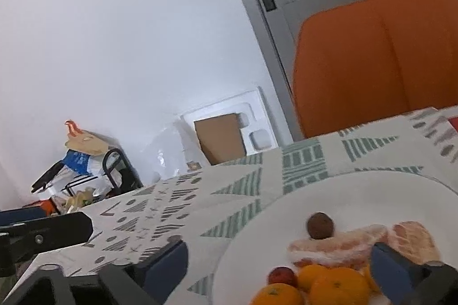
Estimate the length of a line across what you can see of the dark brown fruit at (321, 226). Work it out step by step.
True size ≈ 2.5 cm
Endpoints: (306, 226), (334, 226)
Size in the image = 334 - 306 = 28 px
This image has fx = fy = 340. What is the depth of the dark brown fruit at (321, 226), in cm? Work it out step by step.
Depth = focal length * true size / size in the image = 340 * 2.5 / 28 = 30.4 cm
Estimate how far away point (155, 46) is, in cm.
159.4
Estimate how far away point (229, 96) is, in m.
1.710
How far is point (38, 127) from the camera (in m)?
1.843
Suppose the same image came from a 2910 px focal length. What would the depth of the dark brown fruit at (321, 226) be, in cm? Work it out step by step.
Depth = focal length * true size / size in the image = 2910 * 2.5 / 28 = 259.8 cm
